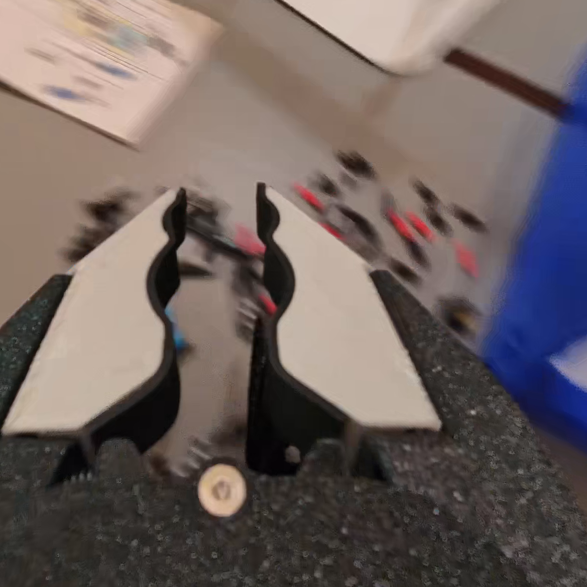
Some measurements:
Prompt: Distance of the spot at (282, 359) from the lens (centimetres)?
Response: 7.7 centimeters.

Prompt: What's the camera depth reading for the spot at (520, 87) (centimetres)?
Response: Maybe 31.1 centimeters.

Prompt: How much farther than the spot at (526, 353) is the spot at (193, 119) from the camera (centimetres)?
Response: 5.5 centimeters farther.

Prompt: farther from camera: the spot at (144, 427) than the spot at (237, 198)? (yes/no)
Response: No

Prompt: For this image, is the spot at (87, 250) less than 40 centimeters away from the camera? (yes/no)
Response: Yes

